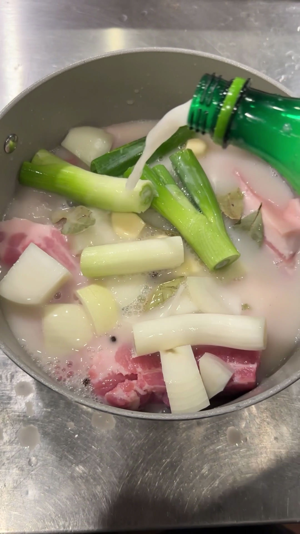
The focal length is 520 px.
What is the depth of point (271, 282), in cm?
35.8
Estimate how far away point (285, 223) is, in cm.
36.3
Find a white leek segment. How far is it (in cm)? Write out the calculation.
Pixel: (200, 333)
Edges: (134, 335), (265, 330)
Span in pixels = sqrt((265 - 134)**2 + (335 - 330)**2) = 131 px
Real span ~ 8.0 cm
Depth = focal length * real span / span in pixels = 520 * 8.0 / 131 = 31.8 cm
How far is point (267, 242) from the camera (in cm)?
36.6
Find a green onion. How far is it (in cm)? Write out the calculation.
Pixel: (85, 184)
Edges: (22, 167), (150, 203)
Span in pixels = sqrt((150 - 22)**2 + (203 - 167)**2) = 133 px
Real span ~ 9.3 cm
Depth = focal length * real span / span in pixels = 520 * 9.3 / 133 = 36.4 cm
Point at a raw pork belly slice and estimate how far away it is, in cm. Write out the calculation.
Pixel: (149, 375)
Edges: (92, 380), (258, 364)
Span in pixels = sqrt((258 - 92)**2 + (380 - 364)**2) = 167 px
Real span ~ 10.3 cm
Depth = focal length * real span / span in pixels = 520 * 10.3 / 167 = 32.1 cm
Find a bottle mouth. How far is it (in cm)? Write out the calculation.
Pixel: (215, 106)
Edges: (204, 133), (225, 80)
Span in pixels = sqrt((225 - 204)**2 + (133 - 80)**2) = 57 px
Real span ~ 2.9 cm
Depth = focal length * real span / span in pixels = 520 * 2.9 / 57 = 26.5 cm
